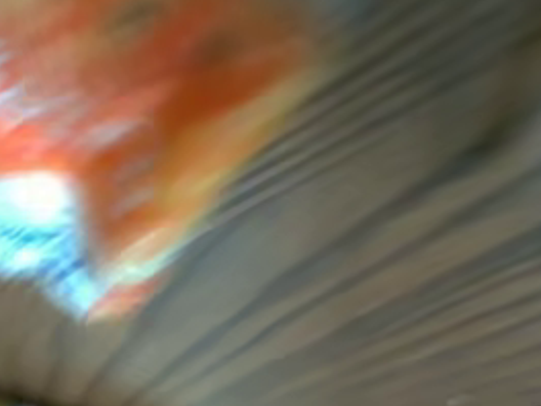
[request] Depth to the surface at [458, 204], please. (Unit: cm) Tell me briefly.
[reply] Around 12 cm.
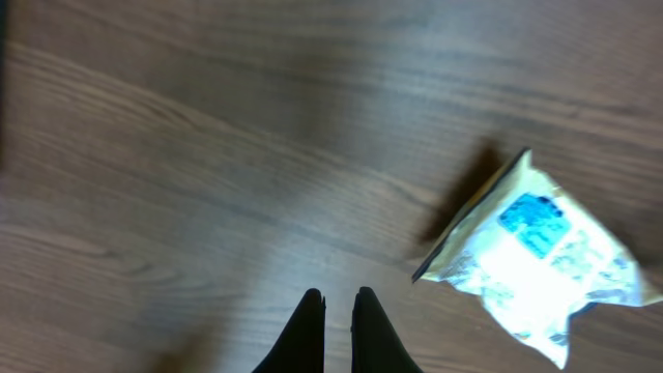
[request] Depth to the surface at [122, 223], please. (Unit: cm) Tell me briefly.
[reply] Around 31 cm.
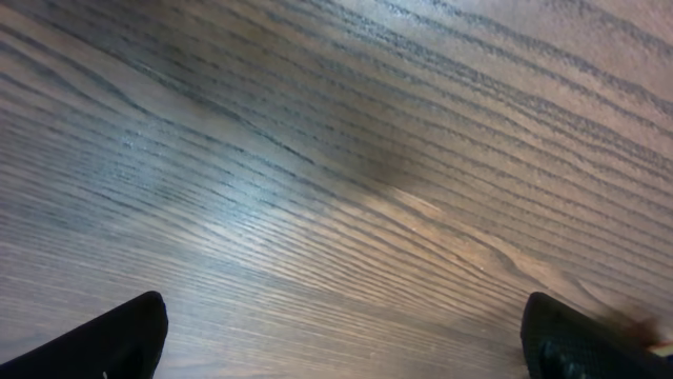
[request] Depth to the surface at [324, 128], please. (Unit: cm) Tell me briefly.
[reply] Around 13 cm.
